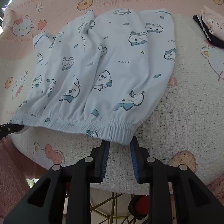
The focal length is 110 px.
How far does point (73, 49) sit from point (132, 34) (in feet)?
0.45

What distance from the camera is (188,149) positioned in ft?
0.35

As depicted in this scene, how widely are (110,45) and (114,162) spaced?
0.650ft

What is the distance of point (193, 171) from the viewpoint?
0.10 meters

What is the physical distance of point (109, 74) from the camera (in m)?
0.16

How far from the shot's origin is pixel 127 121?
0.12 m

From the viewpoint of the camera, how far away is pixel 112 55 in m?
0.17

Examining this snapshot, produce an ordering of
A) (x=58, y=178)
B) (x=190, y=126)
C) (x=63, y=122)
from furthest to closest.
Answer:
1. (x=63, y=122)
2. (x=190, y=126)
3. (x=58, y=178)

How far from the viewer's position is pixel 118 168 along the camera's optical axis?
0.428 ft

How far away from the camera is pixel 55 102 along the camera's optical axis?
0.17 meters

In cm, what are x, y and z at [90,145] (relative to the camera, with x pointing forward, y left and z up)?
(14.9, 3.2, -4.9)

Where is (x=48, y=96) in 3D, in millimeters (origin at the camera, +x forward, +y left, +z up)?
(177, 119, 29)

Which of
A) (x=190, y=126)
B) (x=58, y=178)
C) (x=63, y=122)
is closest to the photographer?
(x=58, y=178)

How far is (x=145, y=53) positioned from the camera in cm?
14.6

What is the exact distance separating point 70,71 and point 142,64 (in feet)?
0.45

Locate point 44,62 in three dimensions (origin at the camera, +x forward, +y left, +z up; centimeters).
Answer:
(24.2, 19.5, 14.1)

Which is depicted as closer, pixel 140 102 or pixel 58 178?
pixel 58 178

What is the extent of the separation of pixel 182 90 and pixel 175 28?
16.3 cm

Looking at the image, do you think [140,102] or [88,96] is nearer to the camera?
[140,102]

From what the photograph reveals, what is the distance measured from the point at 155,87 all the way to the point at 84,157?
0.14 m

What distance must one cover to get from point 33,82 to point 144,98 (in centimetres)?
26.3

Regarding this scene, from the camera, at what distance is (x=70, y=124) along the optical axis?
149 mm

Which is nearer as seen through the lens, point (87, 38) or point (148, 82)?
point (148, 82)
